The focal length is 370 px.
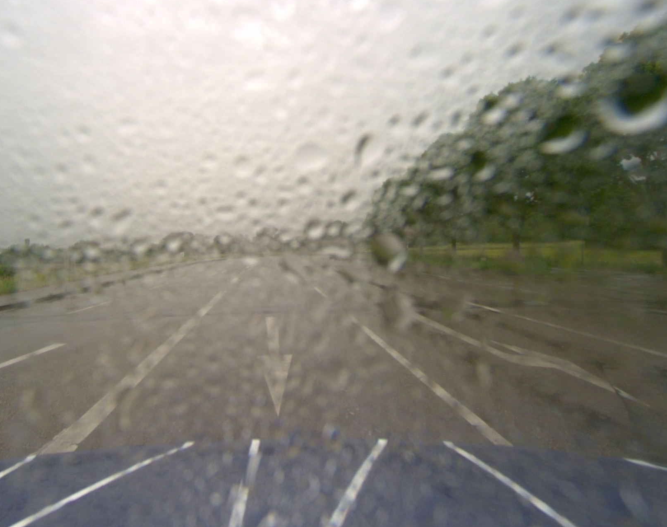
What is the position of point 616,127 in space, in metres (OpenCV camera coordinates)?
(10.77, -5.41, 17.36)

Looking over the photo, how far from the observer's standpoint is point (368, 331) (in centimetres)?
762

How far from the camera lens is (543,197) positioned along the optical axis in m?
25.6

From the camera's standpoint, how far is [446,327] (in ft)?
26.3

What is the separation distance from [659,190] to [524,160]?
538 centimetres

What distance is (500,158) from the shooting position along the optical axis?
85.5 feet

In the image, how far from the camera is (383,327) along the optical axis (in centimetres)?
792

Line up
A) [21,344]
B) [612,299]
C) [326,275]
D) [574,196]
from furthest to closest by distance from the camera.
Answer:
[574,196] → [326,275] → [612,299] → [21,344]

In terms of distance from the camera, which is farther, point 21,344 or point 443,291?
point 443,291

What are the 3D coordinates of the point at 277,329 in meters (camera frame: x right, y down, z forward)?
(-1.21, 1.35, 7.68)

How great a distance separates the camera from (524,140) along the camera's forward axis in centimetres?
2536

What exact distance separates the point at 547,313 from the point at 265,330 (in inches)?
252

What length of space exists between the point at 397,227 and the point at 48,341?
54.4 m

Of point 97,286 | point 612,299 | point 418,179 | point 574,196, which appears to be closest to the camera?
point 612,299

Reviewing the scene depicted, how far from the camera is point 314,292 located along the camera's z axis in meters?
13.5

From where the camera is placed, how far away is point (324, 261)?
4037 cm

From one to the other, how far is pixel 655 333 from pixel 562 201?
19995mm

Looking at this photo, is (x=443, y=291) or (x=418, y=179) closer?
(x=443, y=291)

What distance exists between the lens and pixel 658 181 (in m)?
20.7

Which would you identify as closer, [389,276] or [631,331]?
[631,331]

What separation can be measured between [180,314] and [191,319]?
0.88 meters

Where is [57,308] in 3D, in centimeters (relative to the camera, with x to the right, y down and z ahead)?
(-899, 151, 1067)

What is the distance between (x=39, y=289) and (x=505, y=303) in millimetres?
17874
